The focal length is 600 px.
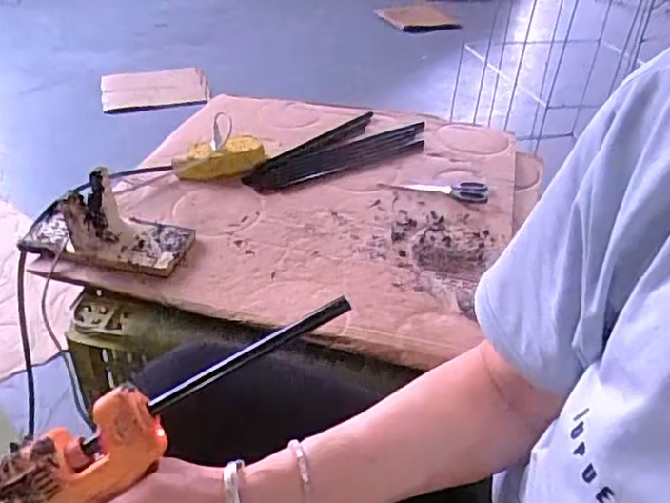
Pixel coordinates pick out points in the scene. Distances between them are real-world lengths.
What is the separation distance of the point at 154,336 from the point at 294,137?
1.471ft

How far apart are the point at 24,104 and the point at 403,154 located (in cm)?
133.0

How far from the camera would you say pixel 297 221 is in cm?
80.2

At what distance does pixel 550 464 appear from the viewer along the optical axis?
33.9 centimetres

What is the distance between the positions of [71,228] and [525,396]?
0.528 metres

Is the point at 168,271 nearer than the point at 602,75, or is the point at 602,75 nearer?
the point at 168,271

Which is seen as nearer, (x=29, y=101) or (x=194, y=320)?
(x=194, y=320)

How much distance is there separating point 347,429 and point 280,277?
31.0cm

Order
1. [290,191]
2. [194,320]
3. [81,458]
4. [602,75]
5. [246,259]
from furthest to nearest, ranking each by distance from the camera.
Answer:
[602,75], [290,191], [246,259], [194,320], [81,458]

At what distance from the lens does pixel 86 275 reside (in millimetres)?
704

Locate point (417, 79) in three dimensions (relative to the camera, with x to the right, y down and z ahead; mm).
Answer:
(329, -688, 2386)

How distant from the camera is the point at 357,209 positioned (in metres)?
0.825

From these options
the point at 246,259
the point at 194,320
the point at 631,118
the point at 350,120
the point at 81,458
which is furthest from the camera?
the point at 350,120

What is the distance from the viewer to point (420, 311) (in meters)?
0.672

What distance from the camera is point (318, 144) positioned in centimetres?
96.1

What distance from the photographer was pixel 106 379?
2.342ft

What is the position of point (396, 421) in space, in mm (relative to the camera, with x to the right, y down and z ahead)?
(43, 119, 429)

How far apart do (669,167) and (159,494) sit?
336 millimetres

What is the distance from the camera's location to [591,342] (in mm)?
322

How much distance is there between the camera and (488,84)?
1.790 m

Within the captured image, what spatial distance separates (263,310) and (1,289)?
0.732m

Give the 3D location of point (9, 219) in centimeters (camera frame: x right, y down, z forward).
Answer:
(-70.8, -7.0, 130.5)

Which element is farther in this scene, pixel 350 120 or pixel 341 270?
pixel 350 120
